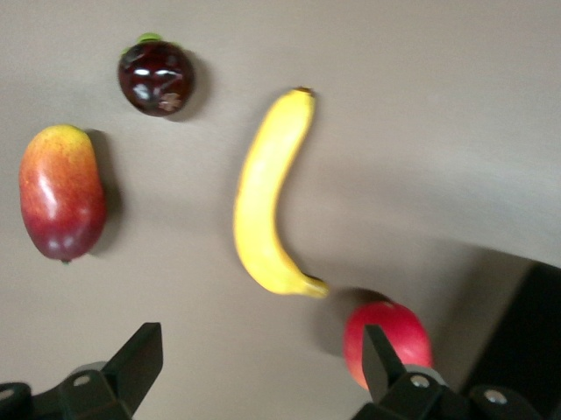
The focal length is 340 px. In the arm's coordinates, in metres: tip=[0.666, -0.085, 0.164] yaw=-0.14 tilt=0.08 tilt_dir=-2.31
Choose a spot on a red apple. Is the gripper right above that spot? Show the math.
Red apple: at (401, 327)
Where the gripper would land: (278, 259)
Error right in the picture ≈ 0.103 m
Error up in the picture ≈ -0.051 m
Picture right, in the arm's axes = (cos(yaw), sin(yaw)) = (cos(-0.14), sin(-0.14)) = (0.990, -0.140)
Picture up, in the arm's axes = (-sin(yaw), cos(yaw)) = (0.140, 0.990)
Move = error right · picture right + error up · picture up = 0.103 · (0.990, -0.140) + (-0.051) · (0.140, 0.990) = (0.095, -0.065) m
Target = tip + move = (0.666, -0.085) + (0.095, -0.065) = (0.761, -0.150) m
Distance to move = √(0.095² + (-0.065)²) = 0.115 m
Lined up (within 0.02 m)? 0.115 ≥ 0.02, so no
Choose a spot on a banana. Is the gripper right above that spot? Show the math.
Banana: at (281, 133)
Where the gripper would land: (278, 259)
Error right in the picture ≈ 0.005 m
Error up in the picture ≈ 0.109 m
Picture right, in the arm's axes = (cos(yaw), sin(yaw)) = (cos(-0.14), sin(-0.14)) = (0.990, -0.140)
Picture up, in the arm's axes = (-sin(yaw), cos(yaw)) = (0.140, 0.990)
Move = error right · picture right + error up · picture up = 0.005 · (0.990, -0.140) + 0.109 · (0.140, 0.990) = (0.020, 0.107) m
Target = tip + move = (0.666, -0.085) + (0.020, 0.107) = (0.686, 0.022) m
Distance to move = √(0.020² + 0.107²) = 0.109 m
Lined up (within 0.02 m)? 0.109 ≥ 0.02, so no
